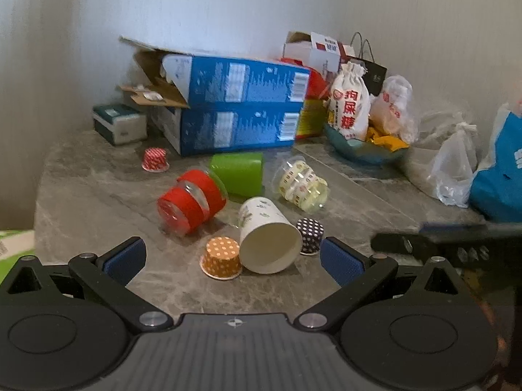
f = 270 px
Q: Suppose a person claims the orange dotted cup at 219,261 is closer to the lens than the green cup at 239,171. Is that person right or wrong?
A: right
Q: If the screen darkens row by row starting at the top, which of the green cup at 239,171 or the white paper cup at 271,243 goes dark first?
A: the green cup
